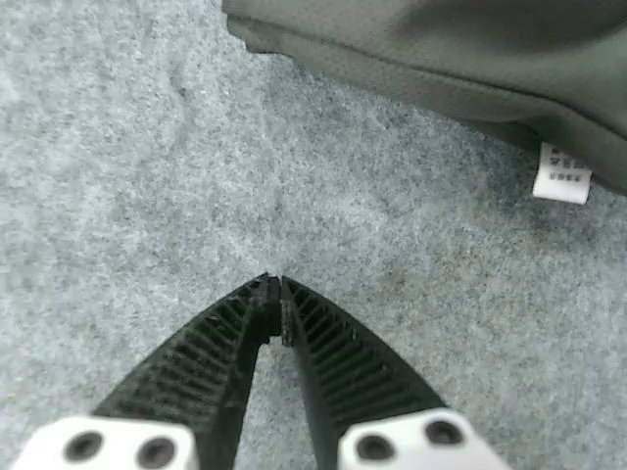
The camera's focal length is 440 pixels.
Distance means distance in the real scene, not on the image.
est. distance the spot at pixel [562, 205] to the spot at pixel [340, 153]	0.074 meters
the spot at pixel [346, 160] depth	0.139 meters
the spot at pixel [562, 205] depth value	0.143 meters
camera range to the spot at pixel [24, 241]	0.131 meters
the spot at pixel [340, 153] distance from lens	0.139 meters
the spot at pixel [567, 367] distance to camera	0.141 meters
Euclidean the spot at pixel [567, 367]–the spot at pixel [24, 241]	0.170 meters
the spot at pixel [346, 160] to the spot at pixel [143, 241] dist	0.066 meters
